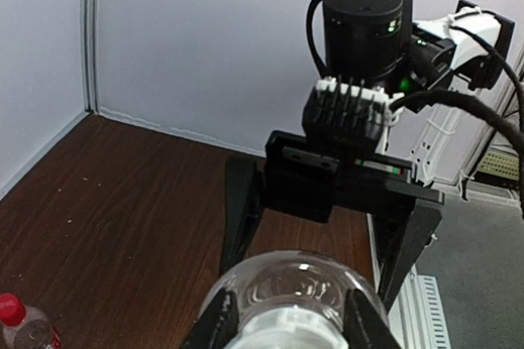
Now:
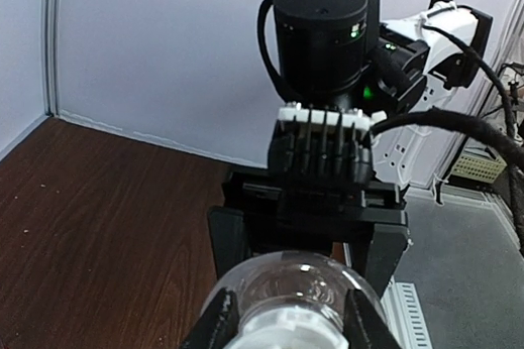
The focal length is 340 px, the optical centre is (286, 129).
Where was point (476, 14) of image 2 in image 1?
[499, 19]
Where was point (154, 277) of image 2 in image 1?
[191, 265]
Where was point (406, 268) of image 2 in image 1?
[428, 262]
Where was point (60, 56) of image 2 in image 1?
[99, 56]
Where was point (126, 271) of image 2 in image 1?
[164, 259]
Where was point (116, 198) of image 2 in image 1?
[155, 190]
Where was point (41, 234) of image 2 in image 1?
[85, 224]
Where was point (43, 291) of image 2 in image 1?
[86, 276]
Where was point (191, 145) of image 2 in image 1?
[226, 140]
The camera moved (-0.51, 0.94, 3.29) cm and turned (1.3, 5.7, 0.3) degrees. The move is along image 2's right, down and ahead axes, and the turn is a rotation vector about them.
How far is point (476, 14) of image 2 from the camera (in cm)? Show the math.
Same point in image 1: (499, 19)
Lens distortion: too large to triangulate
Depth by eye ≈ 38.8 cm
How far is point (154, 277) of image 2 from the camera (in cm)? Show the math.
Same point in image 1: (191, 265)
Lens distortion: too large to triangulate
Depth by eye ≈ 44.0 cm
